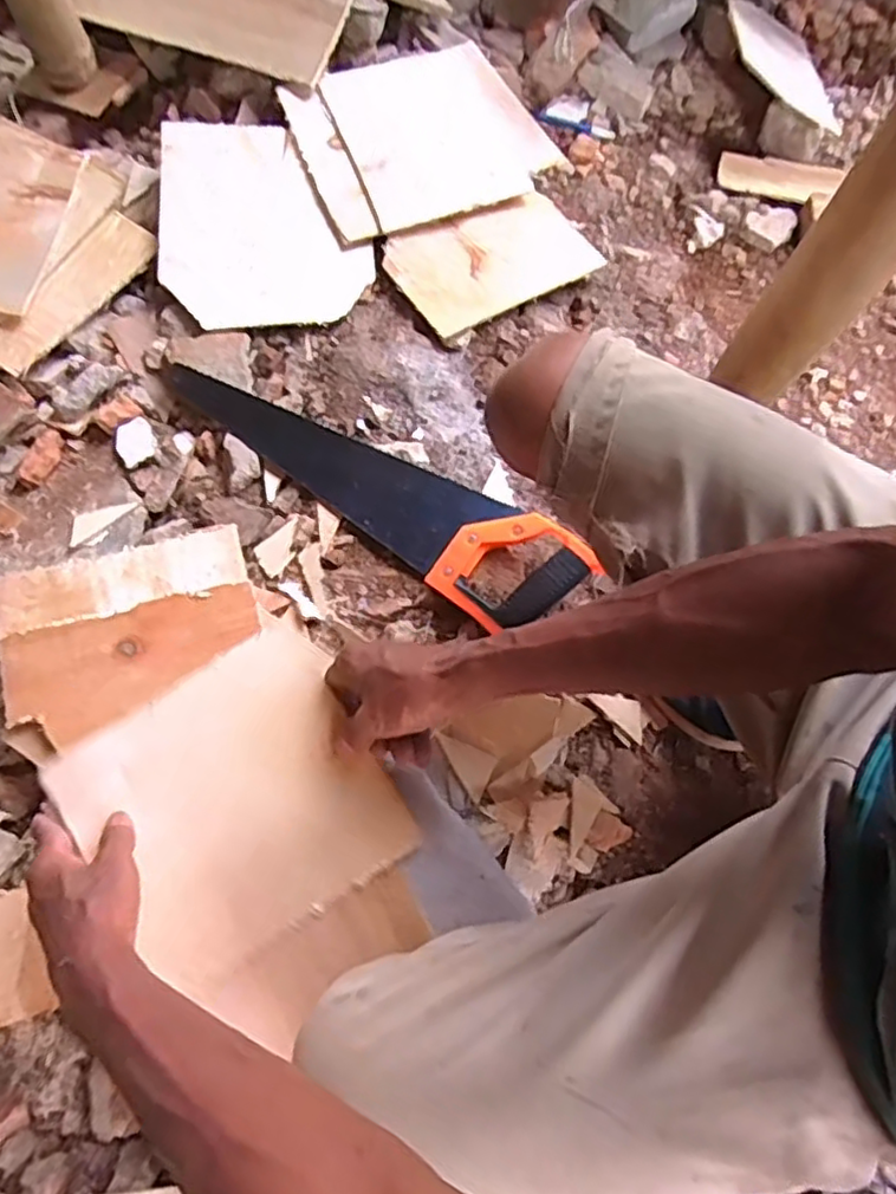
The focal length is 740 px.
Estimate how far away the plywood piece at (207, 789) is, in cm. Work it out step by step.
Opposite edges: (65, 826), (329, 660)
True size ≈ 22.6 cm
Size in pixels = √((329 − 65)² + (826 − 660)²) = 312 px
Distance from the camera = focal length × true size ÷ size in pixels = 740 × 22.6 ÷ 312 = 53.6 cm
